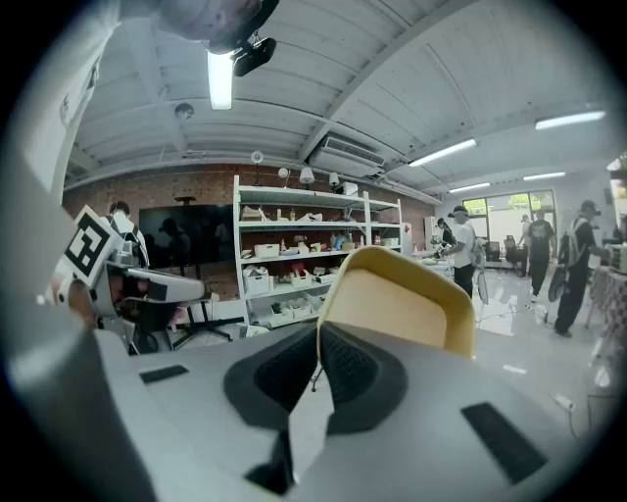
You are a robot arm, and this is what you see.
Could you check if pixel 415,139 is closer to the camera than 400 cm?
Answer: yep
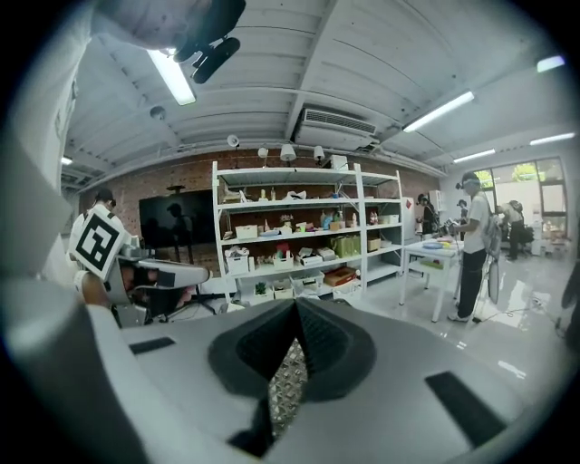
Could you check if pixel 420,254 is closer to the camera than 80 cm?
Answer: nope
